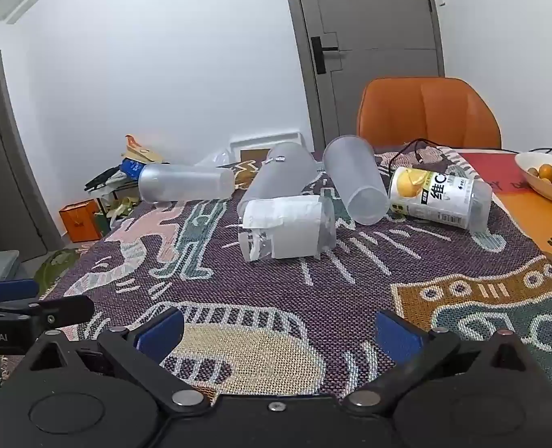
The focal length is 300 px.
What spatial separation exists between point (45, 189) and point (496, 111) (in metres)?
3.295

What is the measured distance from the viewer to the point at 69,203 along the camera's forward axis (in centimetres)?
229.0

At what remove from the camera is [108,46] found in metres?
1.612

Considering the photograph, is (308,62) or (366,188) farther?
(308,62)

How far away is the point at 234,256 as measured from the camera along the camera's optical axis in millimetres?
364

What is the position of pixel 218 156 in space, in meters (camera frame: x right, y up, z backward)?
(-0.352, 0.417, -1.810)

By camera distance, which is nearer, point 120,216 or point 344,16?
point 344,16

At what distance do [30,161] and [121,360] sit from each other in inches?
114.71

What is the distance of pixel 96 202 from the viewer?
7.082 ft

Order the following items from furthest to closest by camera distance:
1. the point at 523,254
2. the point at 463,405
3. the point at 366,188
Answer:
the point at 366,188, the point at 523,254, the point at 463,405

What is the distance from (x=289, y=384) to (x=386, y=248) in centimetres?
18.8

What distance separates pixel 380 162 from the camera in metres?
0.542

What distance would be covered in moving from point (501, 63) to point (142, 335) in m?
1.440

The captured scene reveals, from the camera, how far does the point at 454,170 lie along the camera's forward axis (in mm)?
442

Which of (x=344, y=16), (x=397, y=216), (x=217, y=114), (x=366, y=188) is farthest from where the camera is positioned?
(x=217, y=114)

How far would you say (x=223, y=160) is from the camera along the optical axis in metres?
1.800

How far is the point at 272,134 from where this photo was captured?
6.067 feet

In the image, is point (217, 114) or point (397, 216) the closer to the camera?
point (397, 216)

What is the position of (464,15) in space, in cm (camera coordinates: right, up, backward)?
(92.6, 104.9, -99.3)

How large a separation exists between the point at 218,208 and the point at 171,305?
8.68 inches

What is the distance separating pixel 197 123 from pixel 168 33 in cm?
66.7

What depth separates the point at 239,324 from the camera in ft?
0.863

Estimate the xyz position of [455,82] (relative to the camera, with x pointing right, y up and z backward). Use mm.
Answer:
(578, 467, -771)
